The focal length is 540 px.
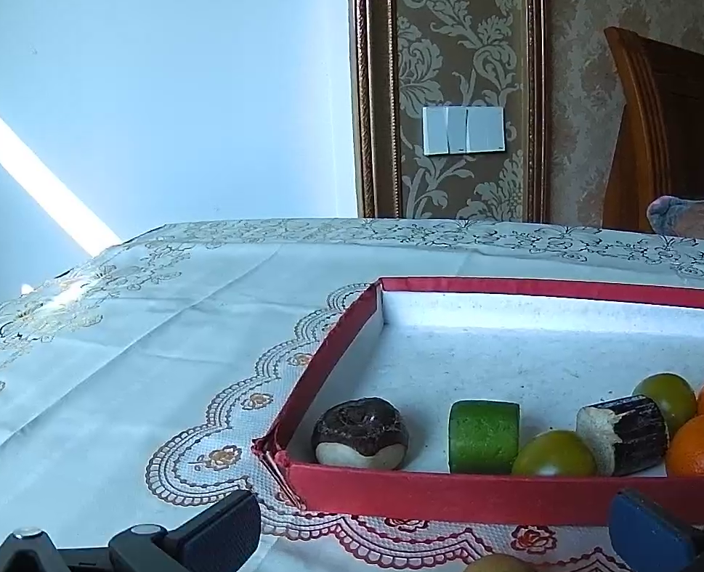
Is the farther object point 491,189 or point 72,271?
point 491,189

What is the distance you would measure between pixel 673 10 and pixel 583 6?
14.33 inches

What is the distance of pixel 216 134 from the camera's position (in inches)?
34.80

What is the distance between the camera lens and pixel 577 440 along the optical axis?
196 millimetres

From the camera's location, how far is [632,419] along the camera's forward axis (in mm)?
199

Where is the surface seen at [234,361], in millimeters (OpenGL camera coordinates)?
(-79, -48, -356)

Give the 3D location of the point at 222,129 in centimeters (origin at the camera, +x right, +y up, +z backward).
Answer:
(-22.4, 26.8, -88.5)

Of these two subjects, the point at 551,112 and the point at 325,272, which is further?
the point at 551,112

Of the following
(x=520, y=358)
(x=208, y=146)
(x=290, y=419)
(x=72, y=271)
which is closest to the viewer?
(x=290, y=419)

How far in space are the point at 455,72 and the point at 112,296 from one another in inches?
28.52

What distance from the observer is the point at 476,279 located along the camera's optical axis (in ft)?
1.174

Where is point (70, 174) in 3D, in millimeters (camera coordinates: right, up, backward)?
(-479, 200, -822)

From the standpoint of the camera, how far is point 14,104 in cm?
75.0

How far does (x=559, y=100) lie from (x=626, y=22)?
0.323 m

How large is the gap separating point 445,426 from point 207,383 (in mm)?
153

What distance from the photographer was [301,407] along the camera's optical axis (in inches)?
9.84

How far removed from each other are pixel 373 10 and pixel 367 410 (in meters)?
0.802

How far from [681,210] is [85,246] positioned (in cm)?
119.5

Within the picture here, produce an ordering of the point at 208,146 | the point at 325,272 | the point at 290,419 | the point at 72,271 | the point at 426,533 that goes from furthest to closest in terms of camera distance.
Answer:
the point at 208,146
the point at 72,271
the point at 325,272
the point at 290,419
the point at 426,533

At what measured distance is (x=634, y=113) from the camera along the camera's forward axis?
1072 mm

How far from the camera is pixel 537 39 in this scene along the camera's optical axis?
0.980 m

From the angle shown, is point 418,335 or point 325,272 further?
point 325,272

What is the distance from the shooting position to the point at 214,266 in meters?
0.559
